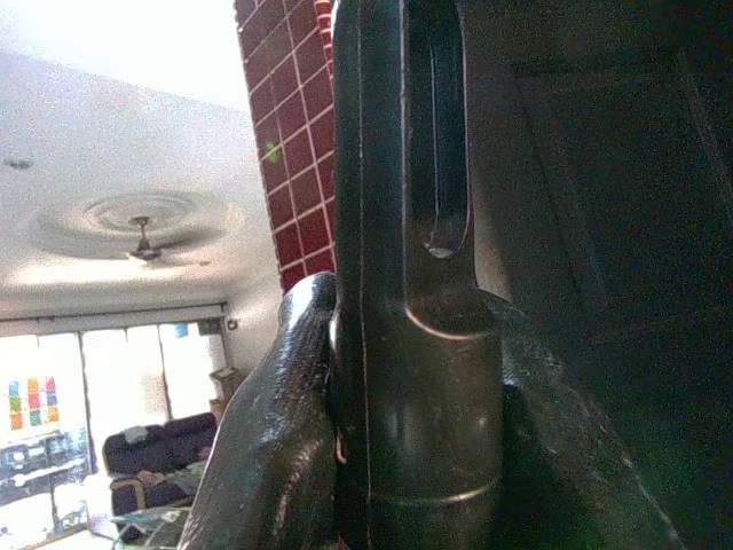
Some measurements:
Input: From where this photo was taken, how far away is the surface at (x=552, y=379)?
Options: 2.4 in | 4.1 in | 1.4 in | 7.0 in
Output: 2.4 in
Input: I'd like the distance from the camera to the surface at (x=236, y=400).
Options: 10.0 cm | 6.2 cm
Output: 6.2 cm
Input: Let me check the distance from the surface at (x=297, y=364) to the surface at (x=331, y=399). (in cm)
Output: 0.7 cm
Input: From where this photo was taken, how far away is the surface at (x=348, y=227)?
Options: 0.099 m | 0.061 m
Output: 0.061 m
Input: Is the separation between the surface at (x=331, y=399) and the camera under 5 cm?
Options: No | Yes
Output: No
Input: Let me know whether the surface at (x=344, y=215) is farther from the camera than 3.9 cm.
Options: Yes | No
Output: Yes
